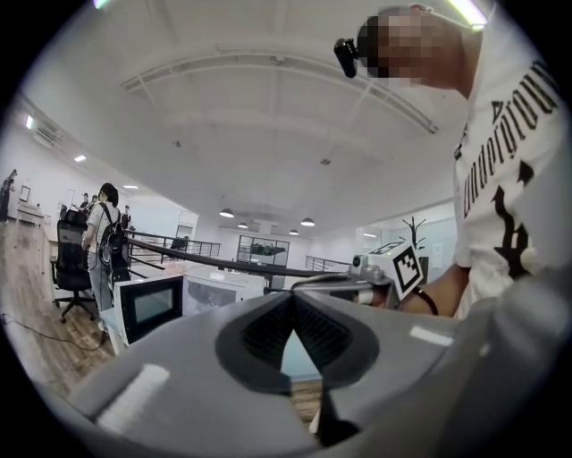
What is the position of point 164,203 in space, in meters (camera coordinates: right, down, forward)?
(-4.861, -0.909, 4.119)

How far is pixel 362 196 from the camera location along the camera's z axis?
3.510m

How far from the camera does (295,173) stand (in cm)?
386.2

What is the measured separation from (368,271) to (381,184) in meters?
3.596

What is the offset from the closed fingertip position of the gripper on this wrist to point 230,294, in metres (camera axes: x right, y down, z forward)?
(-0.308, 0.301, 0.512)

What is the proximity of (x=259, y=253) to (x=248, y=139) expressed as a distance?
18.931 feet

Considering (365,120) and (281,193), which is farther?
(281,193)

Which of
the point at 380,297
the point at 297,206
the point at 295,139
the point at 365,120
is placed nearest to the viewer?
the point at 380,297

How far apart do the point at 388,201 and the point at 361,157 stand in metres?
1.236

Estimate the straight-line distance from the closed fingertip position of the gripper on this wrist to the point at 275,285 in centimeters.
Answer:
837.8

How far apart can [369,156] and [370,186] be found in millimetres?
817

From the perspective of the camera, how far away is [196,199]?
14.313ft

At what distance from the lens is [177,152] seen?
286.7 centimetres

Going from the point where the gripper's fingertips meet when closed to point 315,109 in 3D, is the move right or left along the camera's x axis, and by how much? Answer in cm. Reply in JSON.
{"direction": "right", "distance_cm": 48.3}

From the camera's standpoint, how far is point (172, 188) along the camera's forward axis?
3137mm

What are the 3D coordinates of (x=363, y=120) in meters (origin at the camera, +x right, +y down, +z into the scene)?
(1.389, -1.963, 1.891)

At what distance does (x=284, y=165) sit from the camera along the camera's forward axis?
3608 mm

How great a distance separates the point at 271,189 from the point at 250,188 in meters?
0.816

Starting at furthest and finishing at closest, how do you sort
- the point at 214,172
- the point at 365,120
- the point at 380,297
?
the point at 214,172
the point at 365,120
the point at 380,297

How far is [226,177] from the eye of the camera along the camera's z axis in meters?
4.370

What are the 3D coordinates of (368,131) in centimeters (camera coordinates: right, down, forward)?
(159.7, -189.4, 208.2)

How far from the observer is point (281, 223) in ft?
24.568

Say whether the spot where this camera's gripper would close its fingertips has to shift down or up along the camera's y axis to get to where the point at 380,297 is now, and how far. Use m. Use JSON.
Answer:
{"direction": "down", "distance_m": 0.053}

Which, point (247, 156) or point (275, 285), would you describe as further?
point (275, 285)

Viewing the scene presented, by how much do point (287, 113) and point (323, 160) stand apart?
1.128m

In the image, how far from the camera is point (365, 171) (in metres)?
3.276

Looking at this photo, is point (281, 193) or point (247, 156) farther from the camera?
point (281, 193)
